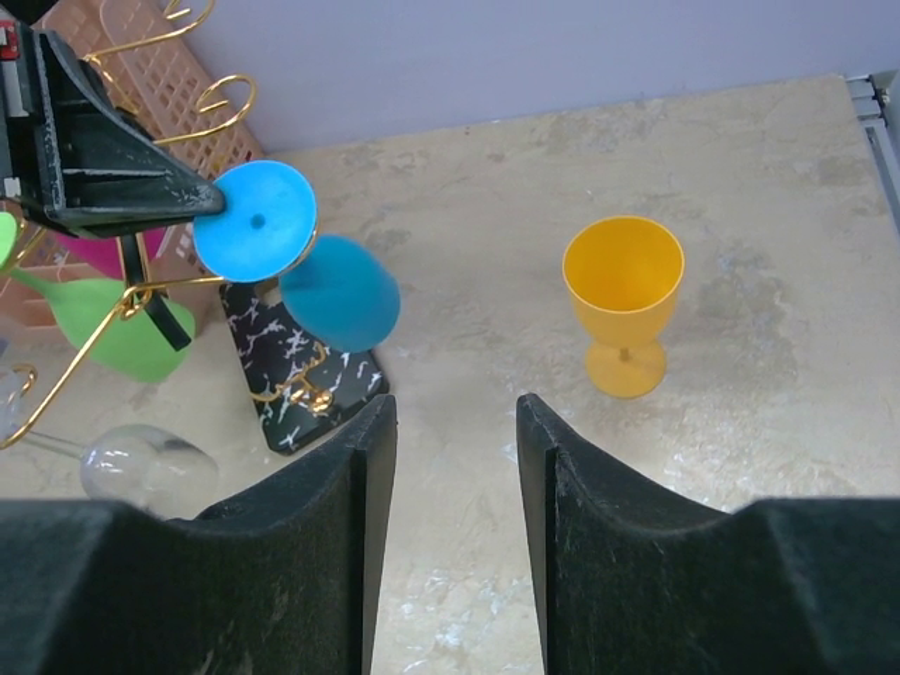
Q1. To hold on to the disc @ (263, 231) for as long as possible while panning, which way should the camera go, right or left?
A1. Left.

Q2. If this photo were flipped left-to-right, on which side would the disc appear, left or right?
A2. Right.

